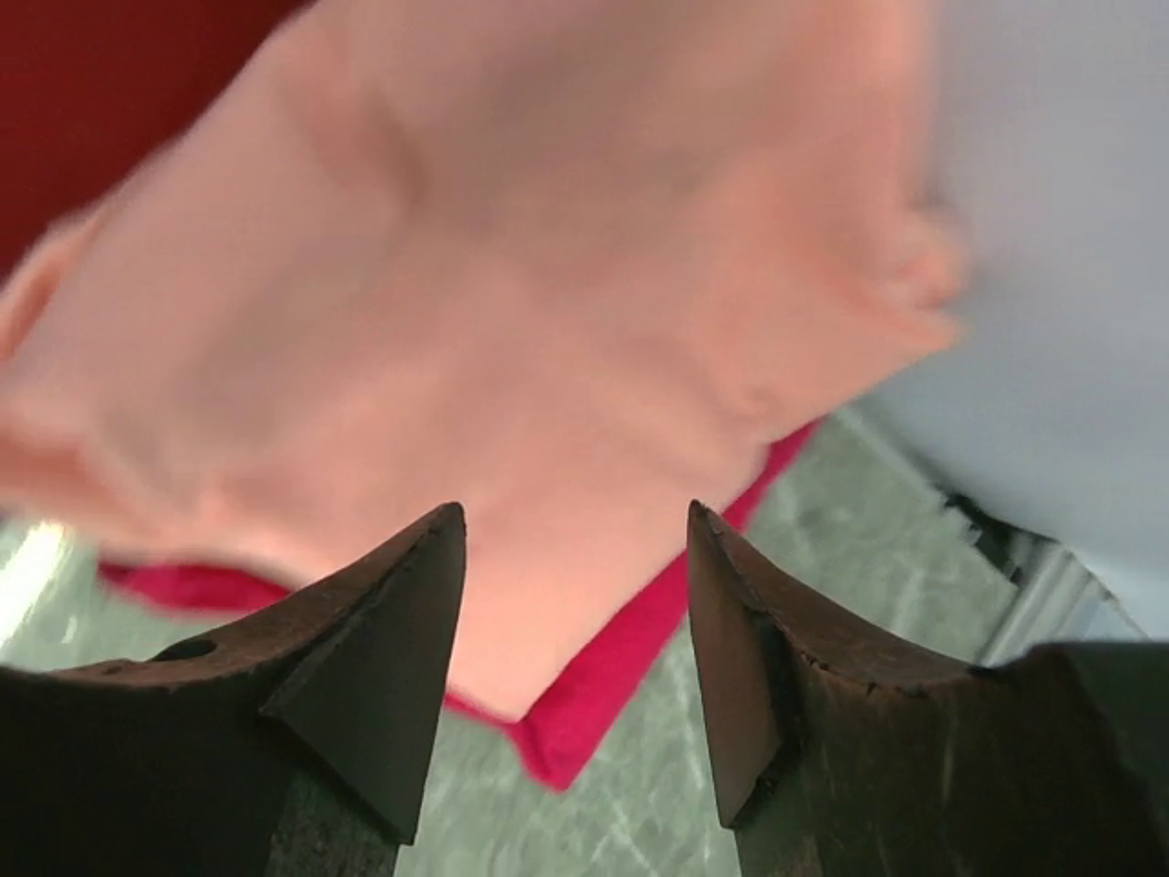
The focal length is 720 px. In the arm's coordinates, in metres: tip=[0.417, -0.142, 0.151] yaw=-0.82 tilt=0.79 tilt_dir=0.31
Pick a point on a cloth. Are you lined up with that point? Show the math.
Cloth: at (574, 713)
Going straight down, the gripper lands at: (482, 451)
Gap right in the image ≈ 0.035 m
Gap up in the image ≈ -0.106 m
Image right, in the arm's axes = (cos(yaw), sin(yaw)) = (cos(-0.82), sin(-0.82)) = (0.682, -0.731)
Image up, in the arm's axes = (-sin(yaw), cos(yaw)) = (0.731, 0.682)
Move = gap right × image right + gap up × image up = 0.035 × (0.682, -0.731) + (-0.106) × (0.731, 0.682) = (-0.054, -0.098) m
Goal = tip + move = (0.417, -0.142) + (-0.054, -0.098) = (0.363, -0.240) m
Distance to move = √((-0.054)² + (-0.098)²) = 0.112 m
Lined up (within 0.02 m)? 0.112 ≥ 0.02, so no
